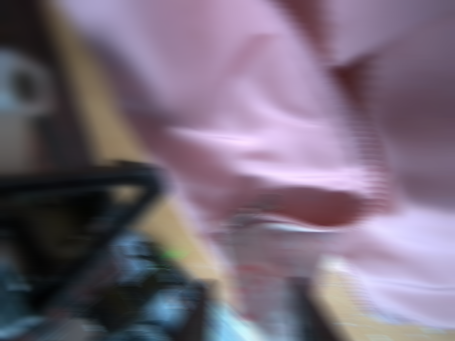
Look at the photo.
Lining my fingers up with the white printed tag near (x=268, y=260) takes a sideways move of 0.014 metres right.
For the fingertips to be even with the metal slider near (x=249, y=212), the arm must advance 0.055 metres.
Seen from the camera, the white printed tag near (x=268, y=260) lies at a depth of 0.135 metres.
